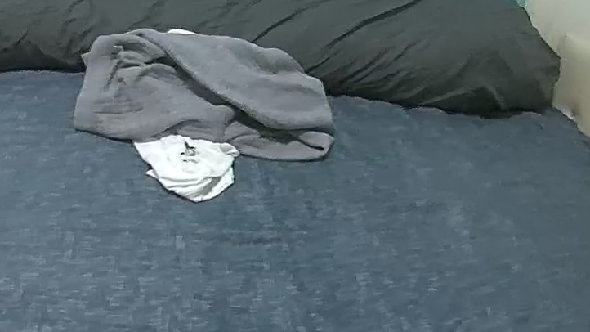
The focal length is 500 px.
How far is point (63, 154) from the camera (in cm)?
72.2
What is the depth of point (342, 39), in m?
0.961
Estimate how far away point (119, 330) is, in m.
0.512
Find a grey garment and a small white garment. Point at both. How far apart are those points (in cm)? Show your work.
Grey garment: at (148, 85), depth ≈ 78.1 cm
Small white garment: at (193, 170), depth ≈ 72.8 cm
Gap across the image ≈ 16.4 cm
Depth gap = 78.1 - 72.8 = 5.3 cm
Straight-line distance = √(gap across the image² + depth gap²) = √(16.4² + 5.3²) = 17.2 cm
